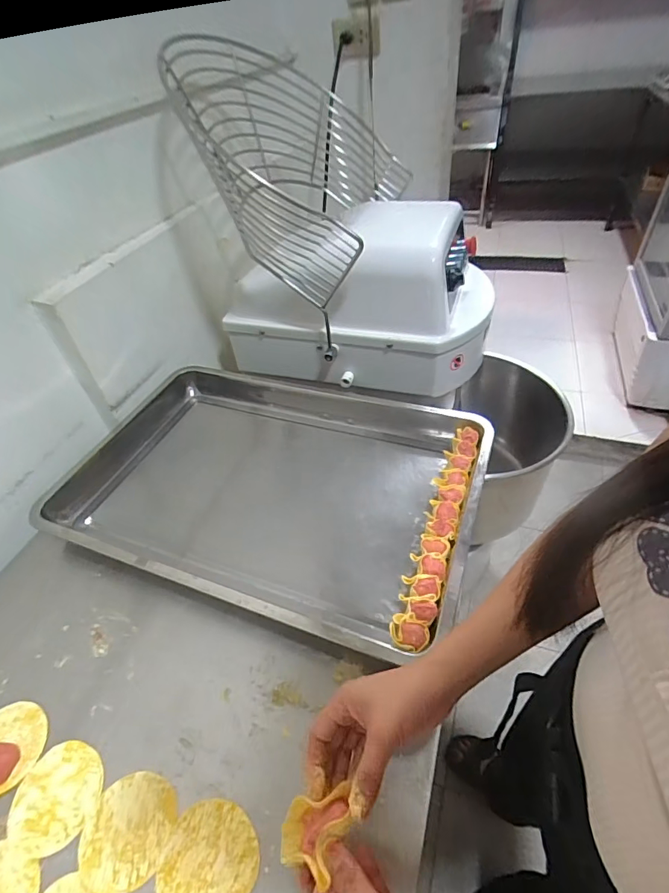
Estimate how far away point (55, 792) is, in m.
0.417
